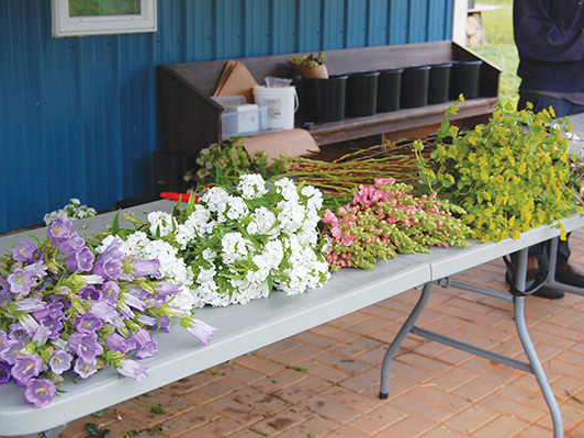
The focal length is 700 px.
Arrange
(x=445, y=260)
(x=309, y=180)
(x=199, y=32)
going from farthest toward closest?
1. (x=199, y=32)
2. (x=309, y=180)
3. (x=445, y=260)

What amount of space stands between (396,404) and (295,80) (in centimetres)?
302

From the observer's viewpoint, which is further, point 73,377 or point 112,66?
point 112,66

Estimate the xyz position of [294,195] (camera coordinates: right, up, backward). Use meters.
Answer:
(0.01, 0.06, -1.79)

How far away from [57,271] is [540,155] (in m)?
1.57

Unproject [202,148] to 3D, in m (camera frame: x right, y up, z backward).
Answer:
(-0.60, 0.47, -4.68)

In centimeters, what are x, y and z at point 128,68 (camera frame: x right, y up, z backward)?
(-110, 101, -471)

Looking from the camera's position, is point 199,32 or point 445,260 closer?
point 445,260

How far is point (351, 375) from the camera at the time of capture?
3262mm

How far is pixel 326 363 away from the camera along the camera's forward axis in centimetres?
338

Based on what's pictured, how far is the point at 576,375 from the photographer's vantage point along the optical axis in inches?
128

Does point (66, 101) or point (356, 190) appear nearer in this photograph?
point (356, 190)

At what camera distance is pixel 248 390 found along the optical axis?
10.3 ft

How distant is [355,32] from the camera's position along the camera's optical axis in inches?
242

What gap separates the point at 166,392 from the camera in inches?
122

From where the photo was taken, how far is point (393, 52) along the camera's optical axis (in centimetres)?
645

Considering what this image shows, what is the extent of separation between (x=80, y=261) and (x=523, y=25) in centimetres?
358

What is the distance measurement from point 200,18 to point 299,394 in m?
2.98

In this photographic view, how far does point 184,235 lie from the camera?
1669mm

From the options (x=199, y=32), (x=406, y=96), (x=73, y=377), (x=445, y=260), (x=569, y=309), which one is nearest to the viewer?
(x=73, y=377)

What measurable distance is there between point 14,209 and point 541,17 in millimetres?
3406

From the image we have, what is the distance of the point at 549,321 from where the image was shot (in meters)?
3.86

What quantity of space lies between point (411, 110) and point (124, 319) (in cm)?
495
